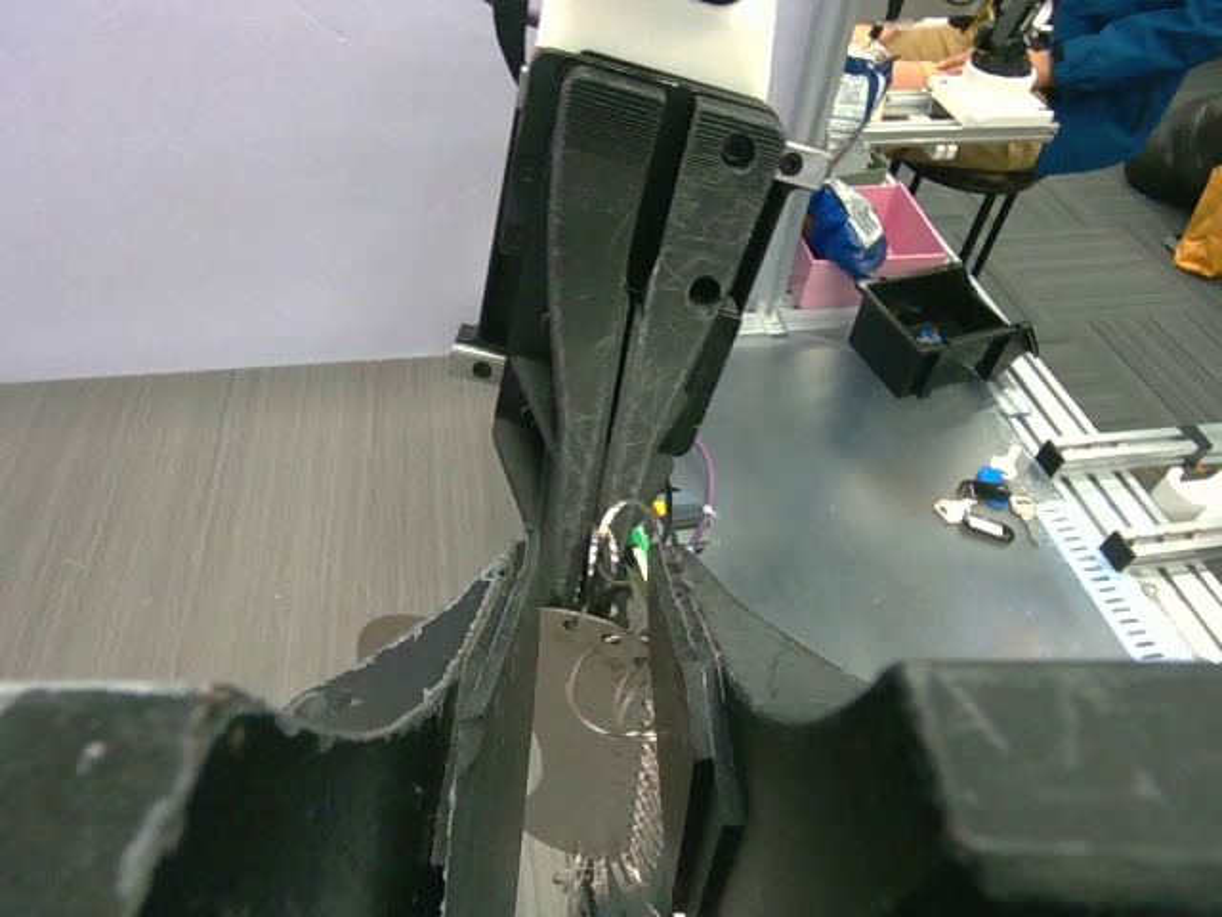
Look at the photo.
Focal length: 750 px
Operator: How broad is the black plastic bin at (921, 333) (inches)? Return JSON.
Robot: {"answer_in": 6.5}
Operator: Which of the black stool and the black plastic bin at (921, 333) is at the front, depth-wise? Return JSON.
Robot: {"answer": "black plastic bin"}
